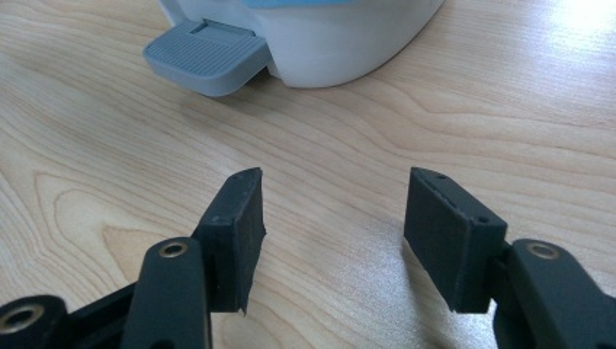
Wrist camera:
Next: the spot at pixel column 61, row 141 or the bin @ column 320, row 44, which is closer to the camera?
The bin @ column 320, row 44

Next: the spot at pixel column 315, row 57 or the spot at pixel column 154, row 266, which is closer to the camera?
The spot at pixel column 154, row 266

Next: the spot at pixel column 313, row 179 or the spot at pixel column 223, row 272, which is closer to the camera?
The spot at pixel column 223, row 272

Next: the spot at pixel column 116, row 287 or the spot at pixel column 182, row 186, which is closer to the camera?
The spot at pixel column 116, row 287

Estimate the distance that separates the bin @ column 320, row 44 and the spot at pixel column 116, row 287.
131 mm

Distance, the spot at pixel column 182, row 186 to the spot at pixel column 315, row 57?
86 mm

